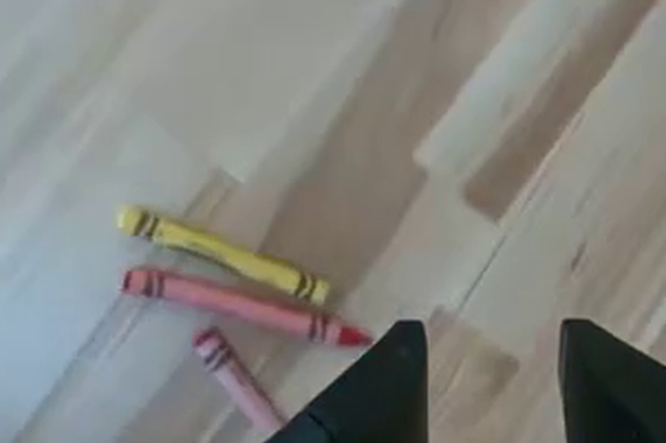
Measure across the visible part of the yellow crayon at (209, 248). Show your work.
Real size ≈ 8.0 cm
Endpoints: (118, 214), (326, 292)
Size in the image = √((326 − 118)² + (292 − 214)²) = 222 px
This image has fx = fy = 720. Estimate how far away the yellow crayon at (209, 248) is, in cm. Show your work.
Distance from the camera = focal length × real size ÷ size in the image = 720 × 8.0 ÷ 222 = 25.9 cm
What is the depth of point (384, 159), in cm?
28.0
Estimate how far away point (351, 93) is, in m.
0.28
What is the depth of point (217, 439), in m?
0.27
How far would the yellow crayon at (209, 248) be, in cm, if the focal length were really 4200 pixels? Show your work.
Distance from the camera = focal length × real size ÷ size in the image = 4200 × 8.0 ÷ 222 = 151.4 cm
